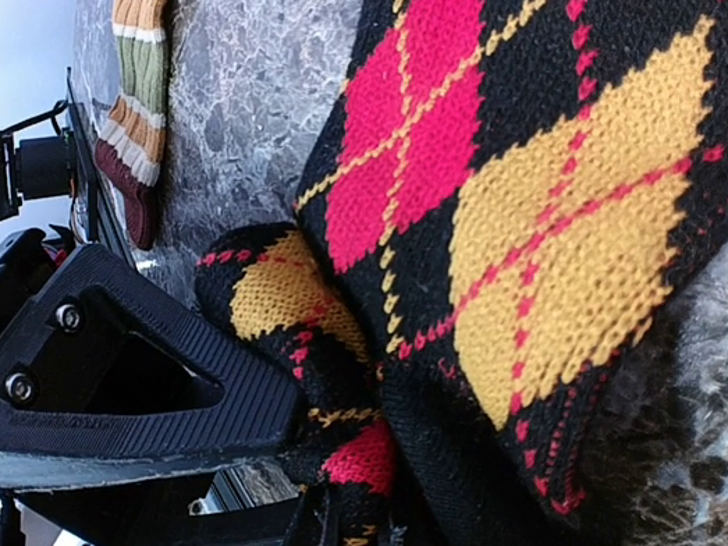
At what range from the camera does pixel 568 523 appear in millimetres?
61

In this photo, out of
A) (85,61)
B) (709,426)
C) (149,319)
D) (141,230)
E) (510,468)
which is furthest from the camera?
(85,61)

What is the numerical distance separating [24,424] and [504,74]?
10.7cm

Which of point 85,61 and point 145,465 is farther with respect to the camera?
point 85,61

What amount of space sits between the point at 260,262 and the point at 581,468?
0.071 metres

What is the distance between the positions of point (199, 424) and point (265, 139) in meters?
0.074

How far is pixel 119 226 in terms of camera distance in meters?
0.294

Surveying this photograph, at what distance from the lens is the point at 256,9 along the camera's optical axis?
0.114m

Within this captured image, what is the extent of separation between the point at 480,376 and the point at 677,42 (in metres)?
0.050

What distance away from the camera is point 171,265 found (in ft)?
0.662

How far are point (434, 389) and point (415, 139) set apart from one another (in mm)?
40

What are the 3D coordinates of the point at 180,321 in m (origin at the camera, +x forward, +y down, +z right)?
(0.097, 0.010, -0.040)

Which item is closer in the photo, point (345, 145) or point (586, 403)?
point (586, 403)

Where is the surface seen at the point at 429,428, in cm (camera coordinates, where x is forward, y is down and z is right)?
(7.4, 2.5, 1.1)

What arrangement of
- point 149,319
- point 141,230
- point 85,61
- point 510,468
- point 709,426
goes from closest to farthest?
point 709,426
point 510,468
point 149,319
point 141,230
point 85,61

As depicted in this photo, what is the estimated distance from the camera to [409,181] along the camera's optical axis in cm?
7.6

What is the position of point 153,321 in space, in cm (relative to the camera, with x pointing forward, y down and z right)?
(9.7, 1.1, -4.6)

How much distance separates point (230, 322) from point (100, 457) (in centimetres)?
3.8

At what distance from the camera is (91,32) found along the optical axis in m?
0.345

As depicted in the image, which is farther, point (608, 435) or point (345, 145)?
point (345, 145)

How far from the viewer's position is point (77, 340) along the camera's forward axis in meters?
0.099

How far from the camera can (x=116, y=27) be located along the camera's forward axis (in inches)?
8.04

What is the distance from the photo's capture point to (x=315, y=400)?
0.271ft
